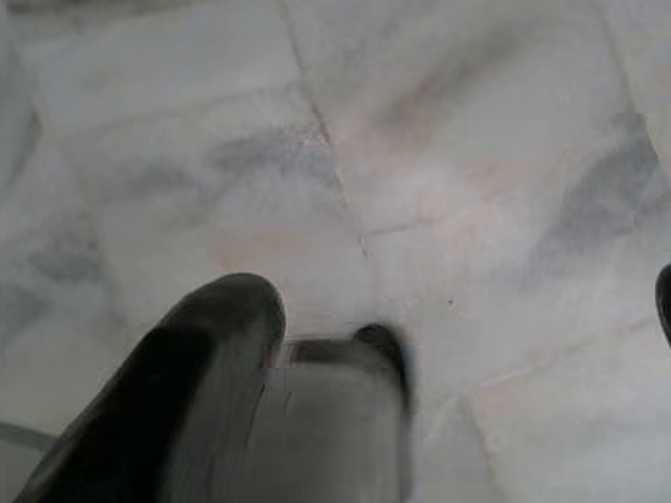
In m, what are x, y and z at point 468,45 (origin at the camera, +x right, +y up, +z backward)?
(0.143, 0.220, -0.624)

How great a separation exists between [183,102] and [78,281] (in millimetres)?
232

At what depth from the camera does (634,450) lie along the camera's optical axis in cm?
57.3

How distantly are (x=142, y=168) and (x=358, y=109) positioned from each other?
25.0cm

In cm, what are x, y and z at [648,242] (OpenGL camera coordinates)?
(32.5, 0.9, -58.3)

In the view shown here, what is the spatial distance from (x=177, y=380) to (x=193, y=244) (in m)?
0.606

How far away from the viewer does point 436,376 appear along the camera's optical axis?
606mm

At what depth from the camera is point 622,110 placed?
1.951 feet

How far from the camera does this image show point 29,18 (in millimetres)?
707

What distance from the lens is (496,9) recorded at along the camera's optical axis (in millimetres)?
621

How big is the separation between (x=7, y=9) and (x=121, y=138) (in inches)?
8.27

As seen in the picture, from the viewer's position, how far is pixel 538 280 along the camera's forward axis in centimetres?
59.7

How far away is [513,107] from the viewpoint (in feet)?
2.009

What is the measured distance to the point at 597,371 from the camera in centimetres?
58.3

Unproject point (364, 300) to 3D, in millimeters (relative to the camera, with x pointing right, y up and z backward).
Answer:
(32, -54, -623)

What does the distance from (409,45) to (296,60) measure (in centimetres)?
12.5

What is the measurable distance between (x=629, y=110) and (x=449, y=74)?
0.192 metres

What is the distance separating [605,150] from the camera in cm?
59.5
